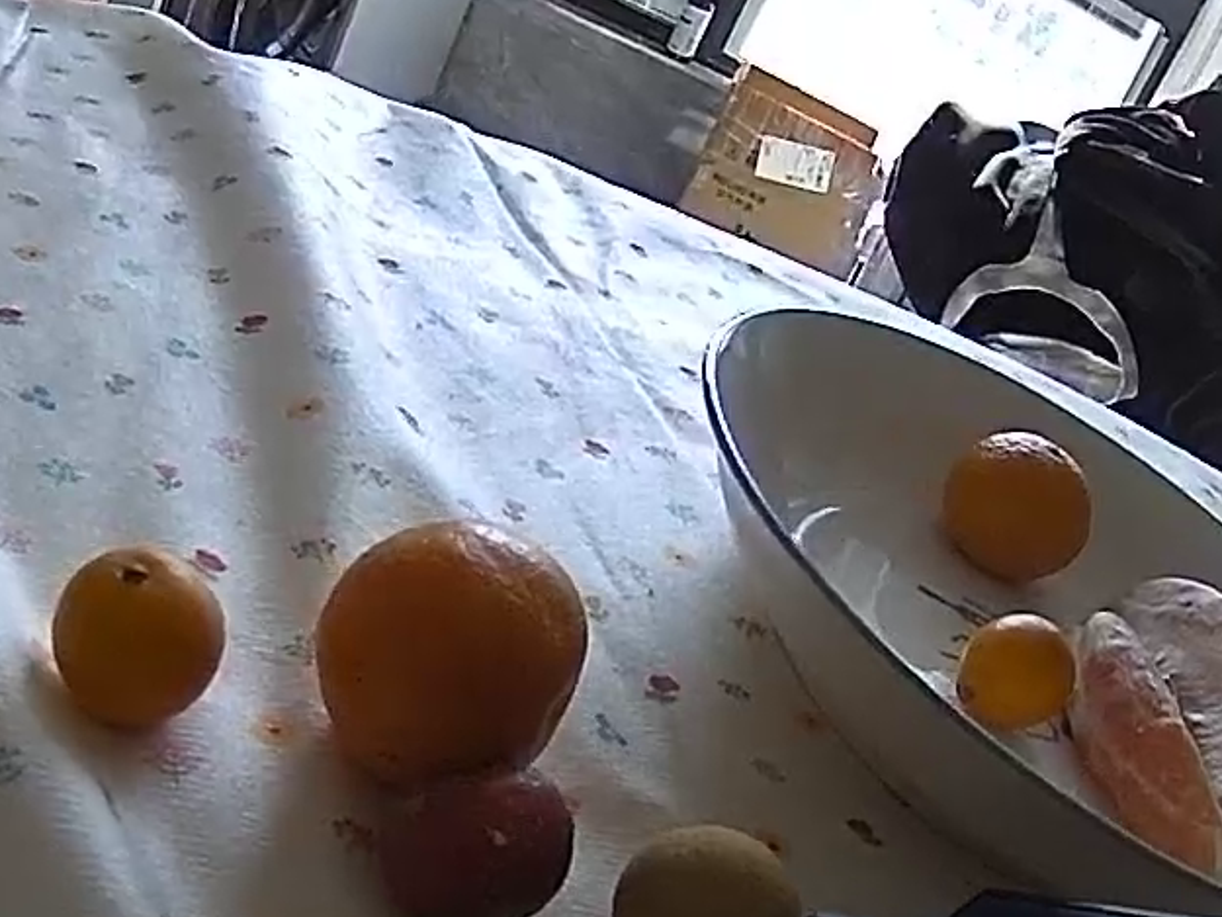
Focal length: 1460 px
[request] Turning the camera which way, right or left, would fail to move the small orange located at (139, 636) toward the centre of the frame?
[reply] right
[request] True or false: from the camera, it is false that the dark red fruit located at (476, 847) is right of the small orange located at (139, 636)?
[reply] false
